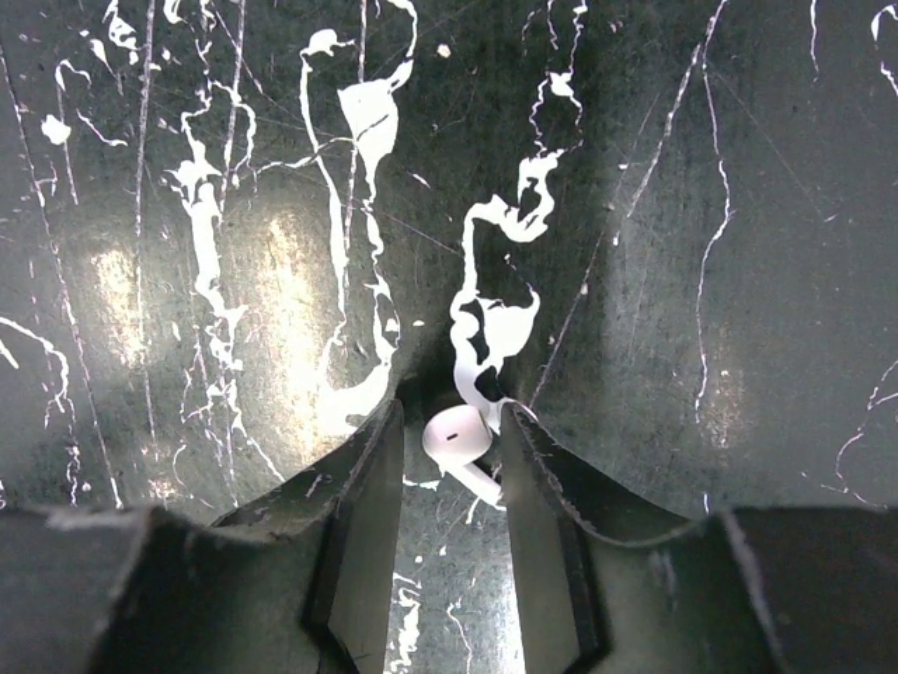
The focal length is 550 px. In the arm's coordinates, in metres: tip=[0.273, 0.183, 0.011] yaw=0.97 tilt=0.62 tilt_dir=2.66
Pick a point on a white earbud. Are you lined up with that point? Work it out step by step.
White earbud: pixel (456, 434)
Where the gripper would land if lowered vertically: (447, 414)
Offset right in the picture ~ 0.003 m
Offset up in the picture ~ -0.006 m
Picture right, in the arm's axes = (cos(yaw), sin(yaw)) = (cos(0.97), sin(0.97)) = (0.565, 0.825)
Picture up, in the arm's axes = (-sin(yaw), cos(yaw)) = (-0.825, 0.565)
Move = offset right * picture right + offset up * picture up = 0.003 * (0.565, 0.825) + (-0.006) * (-0.825, 0.565) = (0.007, -0.001) m
New position = tip + move = (0.273, 0.183) + (0.007, -0.001) = (0.280, 0.182) m
Length of the move = sqrt(0.007**2 + (-0.001)**2) = 0.007 m
Lined up (within 0.02 m)? 0.007 < 0.02, so yes
